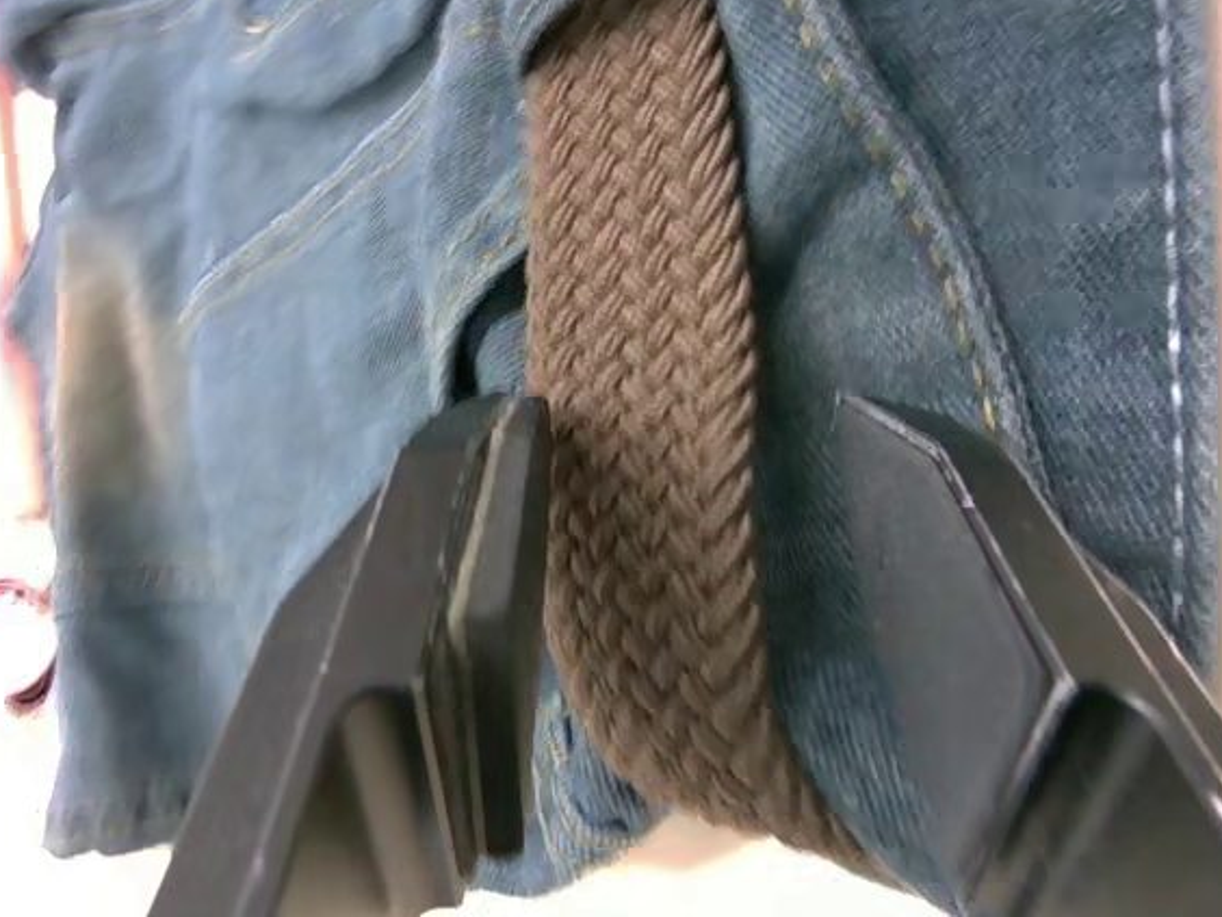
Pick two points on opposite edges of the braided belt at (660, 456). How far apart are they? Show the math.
True size ≈ 8.8 cm
Opposite edges: (573, 8), (732, 826)
Size in pixels = √((732 - 573)² + (826 - 8)²) = 833 px
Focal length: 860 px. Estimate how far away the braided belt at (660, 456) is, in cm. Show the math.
Distance from the camera = focal length × true size / size in pixels = 860 × 8.8 / 833 = 9.1 cm
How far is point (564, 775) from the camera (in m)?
0.095
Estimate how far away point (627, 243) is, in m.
0.090
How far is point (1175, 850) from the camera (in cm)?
5.2
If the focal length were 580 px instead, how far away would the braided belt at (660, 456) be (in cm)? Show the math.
Distance from the camera = focal length × true size / size in pixels = 580 × 8.8 / 833 = 6.1 cm
